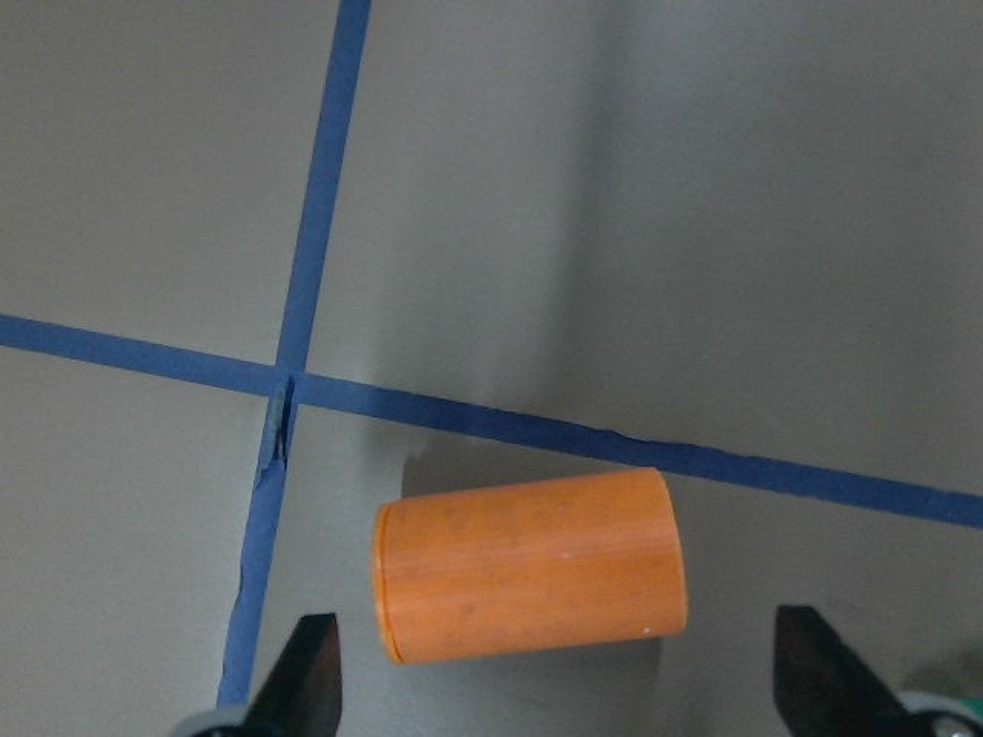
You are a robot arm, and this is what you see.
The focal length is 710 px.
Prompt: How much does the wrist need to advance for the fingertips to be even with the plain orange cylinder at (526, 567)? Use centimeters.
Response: 2.2 cm.

